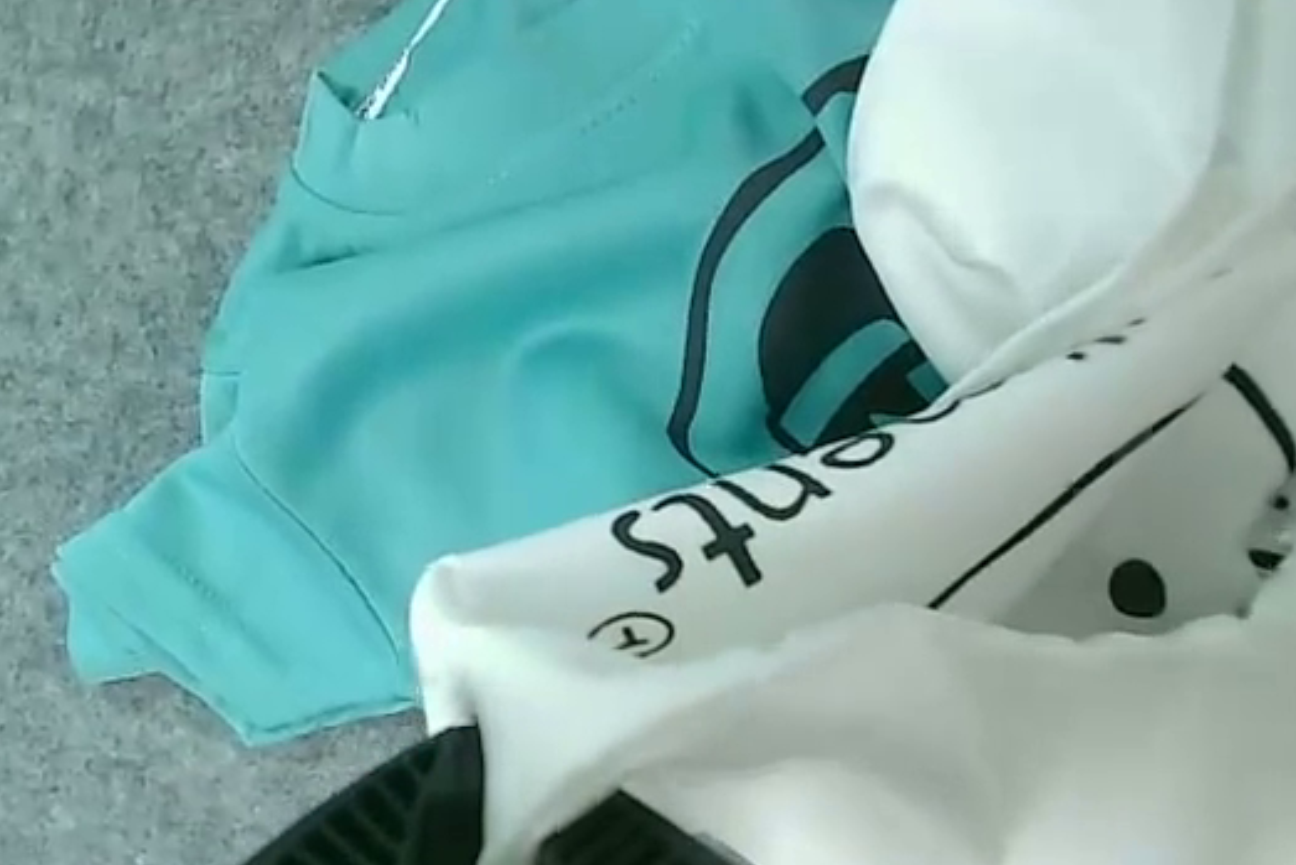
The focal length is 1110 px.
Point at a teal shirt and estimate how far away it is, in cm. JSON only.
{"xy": [566, 288], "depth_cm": 20.9}
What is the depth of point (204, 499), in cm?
25.3
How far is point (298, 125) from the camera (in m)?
0.264
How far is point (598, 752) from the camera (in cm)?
12.1
